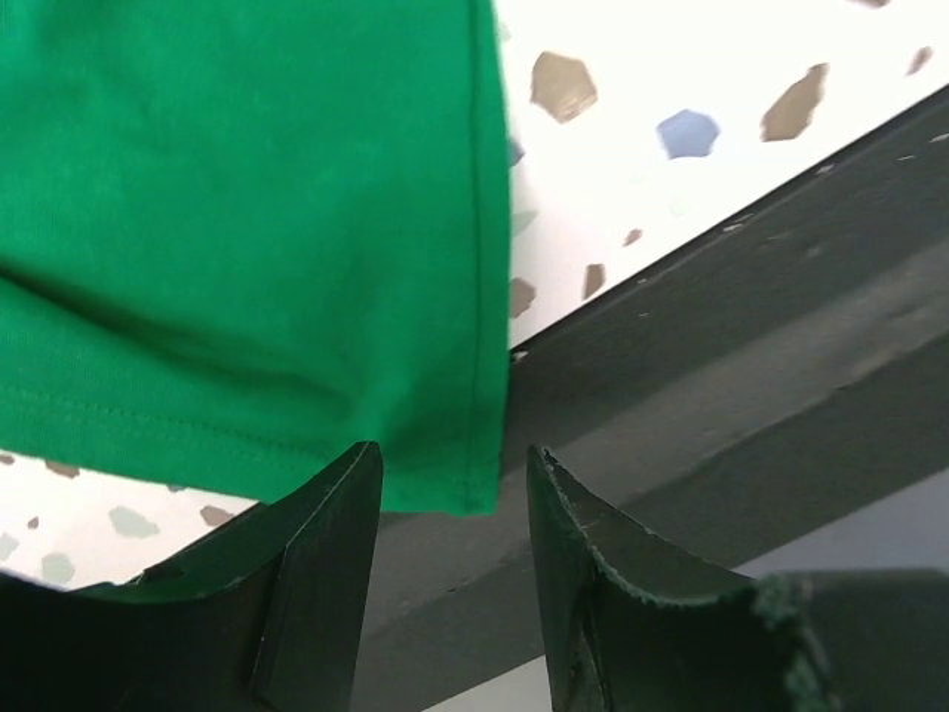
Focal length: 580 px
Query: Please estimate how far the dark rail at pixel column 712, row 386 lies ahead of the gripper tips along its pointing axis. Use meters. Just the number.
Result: 0.025
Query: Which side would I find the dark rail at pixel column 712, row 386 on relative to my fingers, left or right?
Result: right
